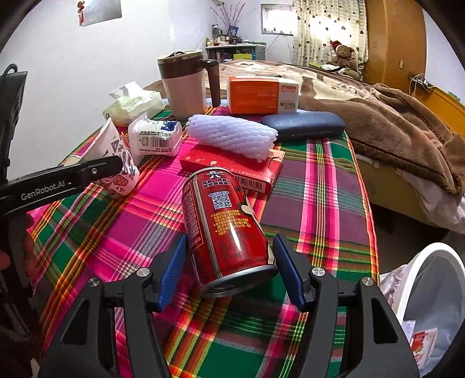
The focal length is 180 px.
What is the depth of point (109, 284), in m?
0.06
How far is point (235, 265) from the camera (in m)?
0.08
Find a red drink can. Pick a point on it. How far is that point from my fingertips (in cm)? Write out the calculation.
Where the fingertips would meet: pixel (229, 242), depth ≈ 12.9 cm
Red drink can: pixel (231, 255), depth ≈ 8.6 cm
Forward = object depth − fingertip depth = 8.6 − 12.9 = -4.3 cm
Right of the fingertips ≈ 0.1 cm
Down from the fingertips ≈ -0.5 cm
Total distance = √(forward² + right² + down²) = √((-4.3)² + 0.1² + (-0.5)²) = 4.3 cm
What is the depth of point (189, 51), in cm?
26.5
